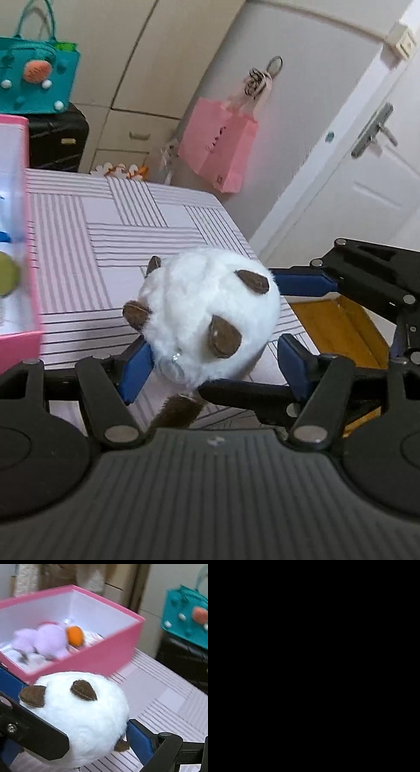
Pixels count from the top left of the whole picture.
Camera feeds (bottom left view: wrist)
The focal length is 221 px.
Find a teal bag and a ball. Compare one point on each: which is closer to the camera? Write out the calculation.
Teal bag: at (195, 620), depth ≈ 80.9 cm
Ball: at (88, 714), depth ≈ 12.7 cm
Compare the depths: 12.7 < 80.9
Closer: ball
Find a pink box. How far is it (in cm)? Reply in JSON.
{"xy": [107, 650], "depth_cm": 36.0}
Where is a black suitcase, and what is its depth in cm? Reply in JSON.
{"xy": [194, 662], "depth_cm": 88.0}
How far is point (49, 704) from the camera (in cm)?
13.2
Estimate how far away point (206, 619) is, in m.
0.775
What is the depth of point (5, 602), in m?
0.392
